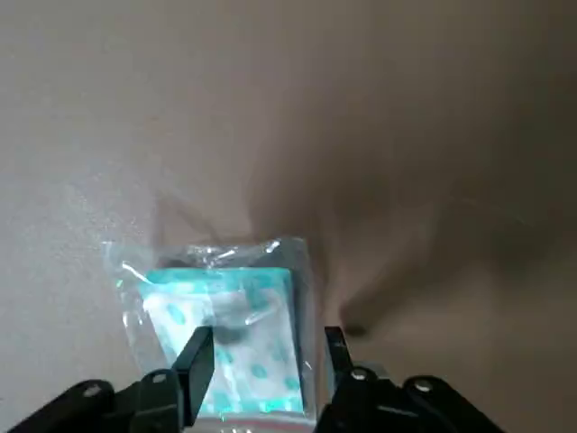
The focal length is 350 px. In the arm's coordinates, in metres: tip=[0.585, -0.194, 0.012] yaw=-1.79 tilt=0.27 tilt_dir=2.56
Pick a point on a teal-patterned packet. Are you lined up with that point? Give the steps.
Teal-patterned packet: pixel (229, 338)
Spot straight below the gripper: (271, 334)
Offset right in the picture ≈ -0.019 m
Offset up in the picture ≈ -0.001 m
Picture right, in the arm's axes = (cos(yaw), sin(yaw)) = (cos(-1.79), sin(-1.79)) = (-0.217, -0.976)
Picture up, in the arm's axes = (-sin(yaw), cos(yaw)) = (0.976, -0.217)
Move = offset right · picture right + offset up · picture up = -0.019 · (-0.217, -0.976) + (-0.001) · (0.976, -0.217) = (0.003, 0.019) m
New position = tip + move = (0.585, -0.194) + (0.003, 0.019) = (0.588, -0.175) m
Distance to move = √(0.003² + 0.019²) = 0.019 m
Lined up (within 0.02 m)? 0.019 < 0.02, so yes
